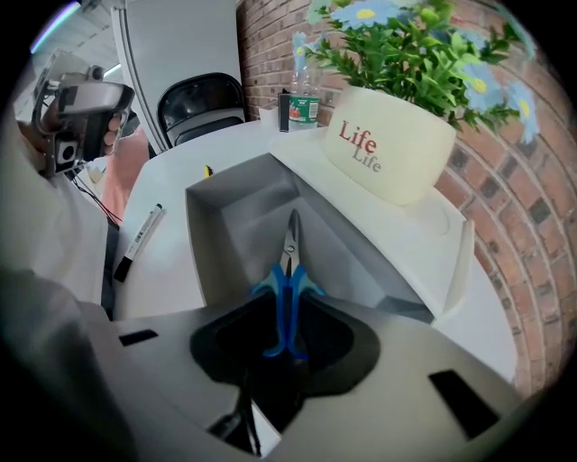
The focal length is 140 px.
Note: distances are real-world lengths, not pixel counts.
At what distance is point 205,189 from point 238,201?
0.05 meters

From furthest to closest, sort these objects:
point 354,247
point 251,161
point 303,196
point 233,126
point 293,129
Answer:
1. point 233,126
2. point 293,129
3. point 303,196
4. point 251,161
5. point 354,247

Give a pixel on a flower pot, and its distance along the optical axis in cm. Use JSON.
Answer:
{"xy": [387, 149], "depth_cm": 7.8}

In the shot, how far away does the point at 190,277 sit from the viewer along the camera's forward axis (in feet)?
0.45

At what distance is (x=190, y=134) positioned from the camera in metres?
0.53

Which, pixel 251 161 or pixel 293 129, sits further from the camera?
pixel 293 129

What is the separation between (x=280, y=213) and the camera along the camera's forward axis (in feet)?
0.59

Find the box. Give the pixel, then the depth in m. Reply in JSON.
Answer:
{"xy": [217, 226], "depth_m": 0.168}

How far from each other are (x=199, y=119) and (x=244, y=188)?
2.322ft

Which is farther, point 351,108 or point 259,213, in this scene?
point 259,213

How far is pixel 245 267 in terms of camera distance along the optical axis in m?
0.14

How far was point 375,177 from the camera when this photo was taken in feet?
0.31

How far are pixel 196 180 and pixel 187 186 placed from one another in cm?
2.0

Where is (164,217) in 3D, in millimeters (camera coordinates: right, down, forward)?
(-217, -20, 187)

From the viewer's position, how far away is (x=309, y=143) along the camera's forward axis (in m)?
0.16

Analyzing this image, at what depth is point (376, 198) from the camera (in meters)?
0.10

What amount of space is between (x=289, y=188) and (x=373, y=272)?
156 millimetres

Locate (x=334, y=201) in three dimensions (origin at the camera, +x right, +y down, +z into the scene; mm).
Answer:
(37, -23, 108)

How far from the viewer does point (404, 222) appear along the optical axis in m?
0.09
